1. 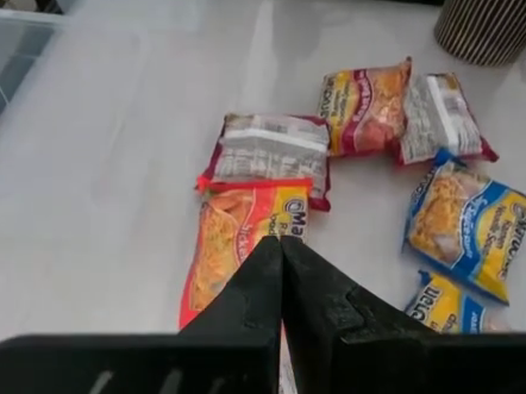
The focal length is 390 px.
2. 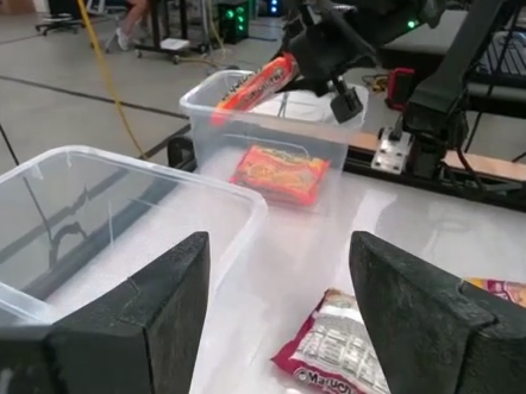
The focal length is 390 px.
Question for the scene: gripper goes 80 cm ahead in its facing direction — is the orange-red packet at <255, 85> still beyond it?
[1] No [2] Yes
[1] No
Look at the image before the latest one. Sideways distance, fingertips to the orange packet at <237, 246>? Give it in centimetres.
1.9 cm to the left
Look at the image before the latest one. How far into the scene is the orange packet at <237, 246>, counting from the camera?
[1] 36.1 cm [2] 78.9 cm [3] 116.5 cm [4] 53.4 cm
[1] 36.1 cm
